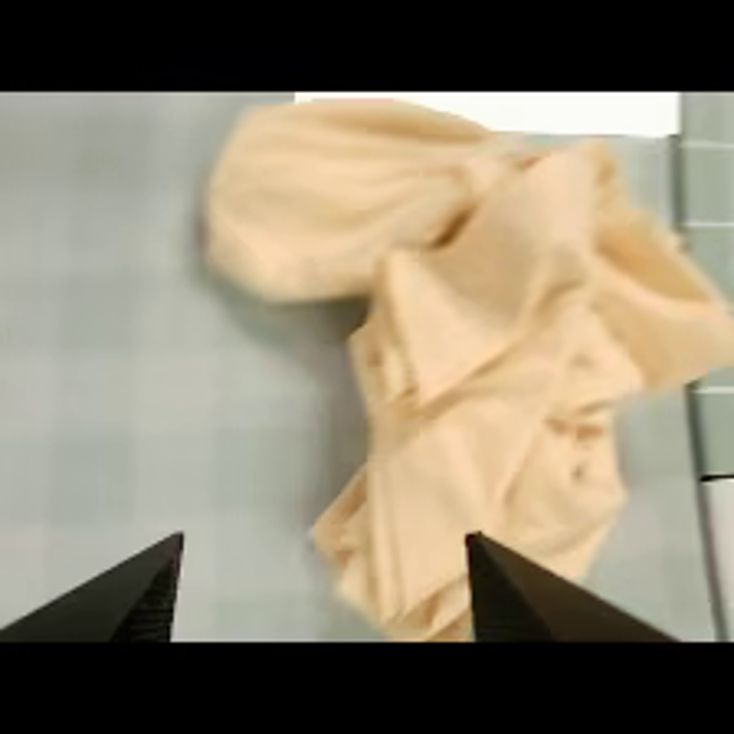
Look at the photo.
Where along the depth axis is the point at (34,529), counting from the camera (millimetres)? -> 364mm
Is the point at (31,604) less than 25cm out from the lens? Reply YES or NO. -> NO
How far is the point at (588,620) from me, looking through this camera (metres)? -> 0.140m
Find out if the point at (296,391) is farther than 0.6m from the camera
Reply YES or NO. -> NO
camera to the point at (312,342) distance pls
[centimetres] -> 40.6cm
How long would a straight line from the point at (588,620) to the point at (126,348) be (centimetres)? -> 30.0cm
